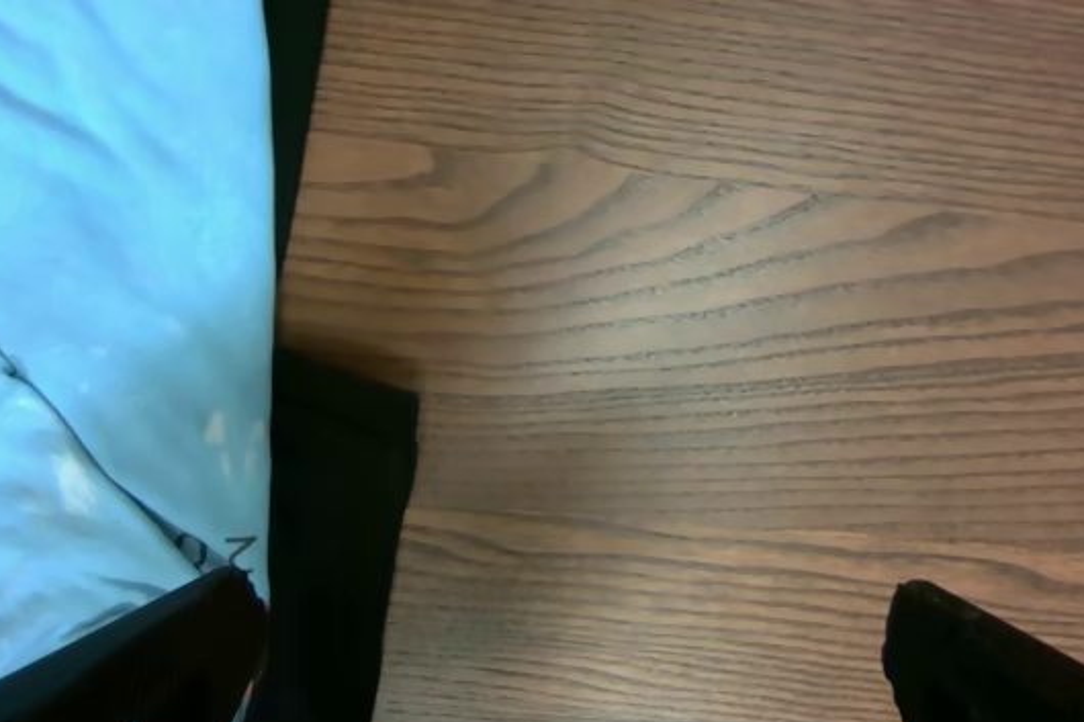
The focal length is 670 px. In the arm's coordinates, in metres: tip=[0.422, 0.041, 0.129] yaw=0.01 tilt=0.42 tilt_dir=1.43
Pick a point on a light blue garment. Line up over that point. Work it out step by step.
Light blue garment: pixel (97, 150)
Spot straight below the gripper: (544, 452)
Gap right in the image ≈ -0.141 m
Gap up in the image ≈ 0.095 m
Image right, in the arm's axes = (cos(yaw), sin(yaw)) = (cos(0.01), sin(0.01)) = (1.000, 0.010)
Image up, in the arm's axes = (-sin(yaw), cos(yaw)) = (-0.010, 1.000)
Move = gap right × image right + gap up × image up = -0.141 × (1.000, 0.010) + 0.095 × (-0.010, 1.000) = (-0.142, 0.094) m
Goal = tip + move = (0.422, 0.041) + (-0.142, 0.094) = (0.280, 0.135) m
Distance to move = √((-0.142)² + 0.094²) = 0.170 m
Lined up before moving (within 0.02 m)? 0.170 ≥ 0.02, so no
